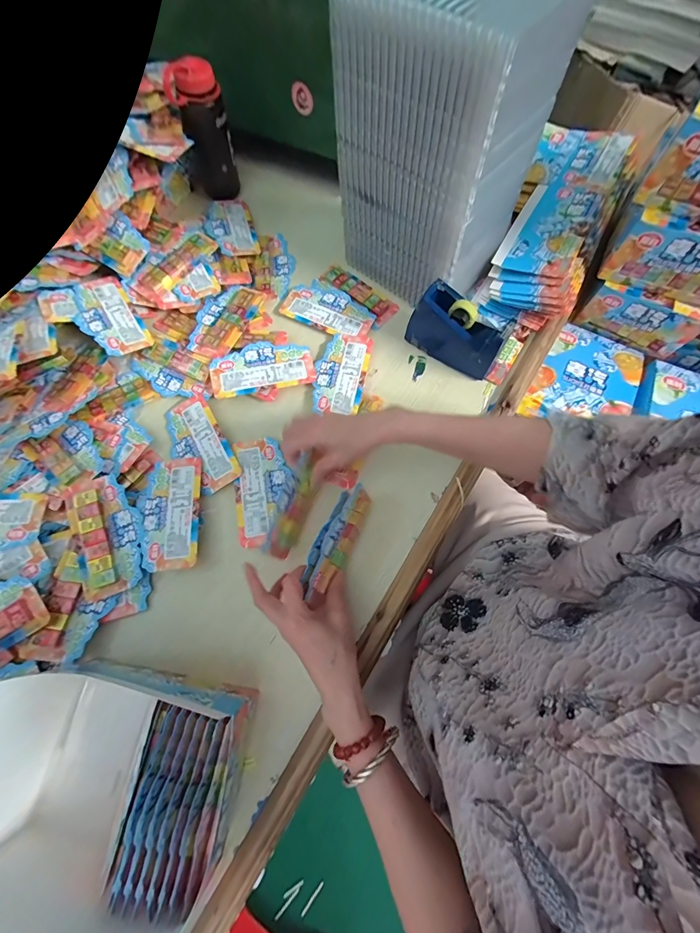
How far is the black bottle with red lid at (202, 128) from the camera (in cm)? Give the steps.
Edges: (180, 57), (234, 199)
Physical size: about 24.6 cm
Apparent size = sqrt((234 - 180)^2 + (199 - 57)^2) = 152 px
Focal length: about 350 px
Distance = focal length * physical size / apparent size = 350 * 24.6 / 152 = 56.6 cm
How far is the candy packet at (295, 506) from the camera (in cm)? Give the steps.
Edges: (313, 454), (273, 557)
Physical size: about 13.7 cm
Apparent size = sqrt((313 - 273)^2 + (557 - 454)^2) = 110 px
Distance = focal length * physical size / apparent size = 350 * 13.7 / 110 = 43.6 cm
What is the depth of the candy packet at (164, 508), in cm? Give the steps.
Edges: (169, 460), (169, 570)
Physical size: about 14.1 cm
Apparent size = 570 - 460 = 110 px
Distance = focal length * physical size / apparent size = 350 * 14.1 / 110 = 44.9 cm
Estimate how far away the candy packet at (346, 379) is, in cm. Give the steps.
Edges: (346, 335), (334, 413)
Physical size: about 11.8 cm
Apparent size = sqrt((346 - 334)^2 + (413 - 335)^2) = 79 px
Distance = focal length * physical size / apparent size = 350 * 11.8 / 79 = 52.3 cm
